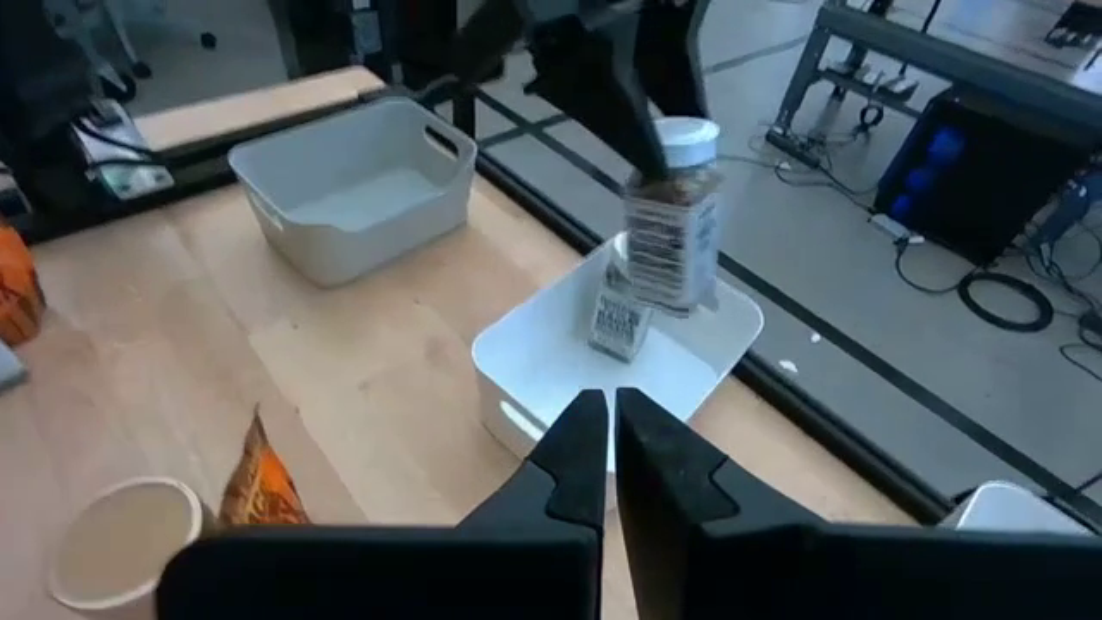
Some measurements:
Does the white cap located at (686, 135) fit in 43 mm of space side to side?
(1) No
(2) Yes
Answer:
(2)
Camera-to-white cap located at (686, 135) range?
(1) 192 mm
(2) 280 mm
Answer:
(2)
